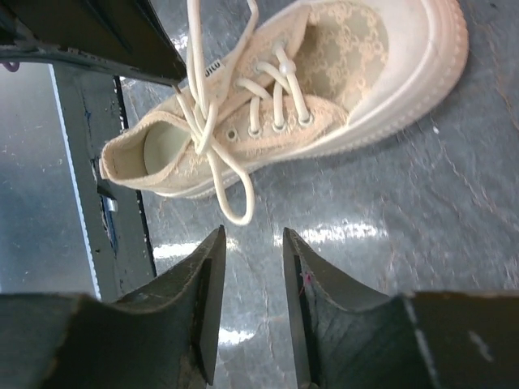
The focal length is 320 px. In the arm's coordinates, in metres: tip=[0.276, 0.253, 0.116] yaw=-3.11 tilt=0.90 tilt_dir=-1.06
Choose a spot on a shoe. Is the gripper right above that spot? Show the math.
Shoe: at (334, 74)
Where the gripper would land: (326, 210)
Gap right in the image ≈ 0.017 m
Gap up in the image ≈ 0.089 m
Image right, in the arm's axes = (cos(yaw), sin(yaw)) = (cos(-3.11), sin(-3.11)) = (-1.000, -0.032)
Image up, in the arm's axes = (-sin(yaw), cos(yaw)) = (0.032, -1.000)
Move = gap right · image right + gap up · image up = 0.017 · (-1.000, -0.032) + 0.089 · (0.032, -1.000) = (-0.014, -0.090) m
New position = tip + move = (0.276, 0.253) + (-0.014, -0.090) = (0.262, 0.163) m
Length of the move = √((-0.014)² + (-0.090)²) = 0.091 m
Lined up (within 0.02 m)? 0.091 ≥ 0.02, so no
